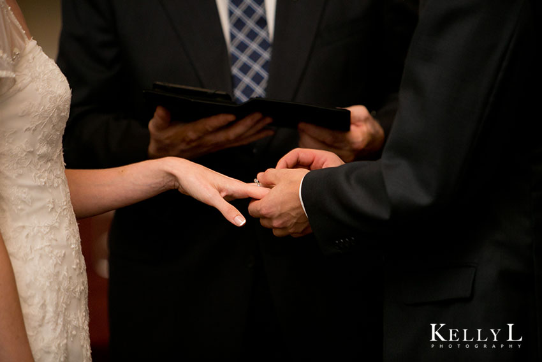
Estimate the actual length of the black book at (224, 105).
Approximately 0.30 meters
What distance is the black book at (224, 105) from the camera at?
Approximately 1.28 meters
